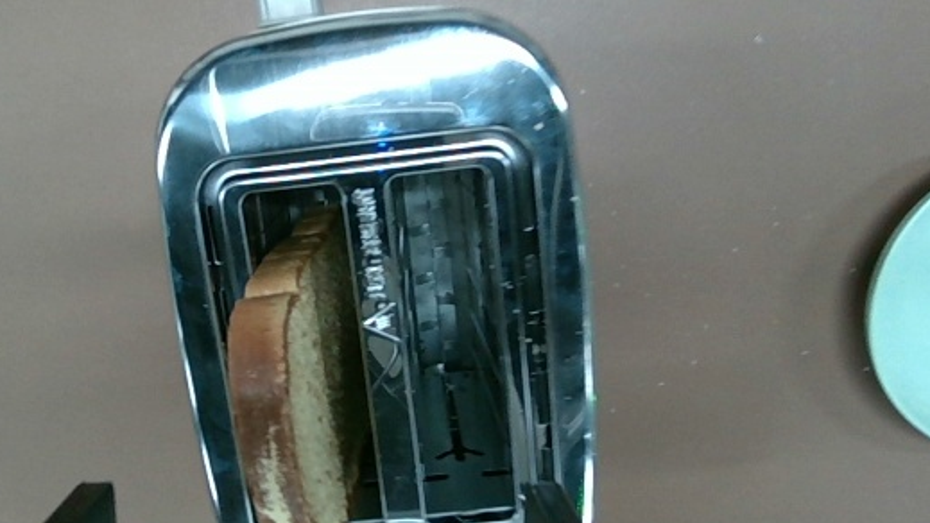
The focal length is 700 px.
what's the side-to-side gap from the fingers to the slice located at <294, 339> Left by 13 millimeters.
Would the hand remain short of the toaster located at <418, 120> following a 180 millimeters forward move along its axis? No.
Lateral offset direction of the round pale green plate located at <900, 307> relative to the TCP: left or right? Right.
Would the gripper still be short of the round pale green plate located at <900, 307> after advancing 100 millimeters in the direction it points? Yes.
In this picture, the toaster located at <418, 120> is left of the gripper or right? Right.
What's the distance to the slice located at <294, 339> from the camera position? Roughly 230 millimeters.
How far do you have to raise or lower the gripper, in its own frame, to point straight at the slice located at <294, 339>? Up by 22 millimeters.
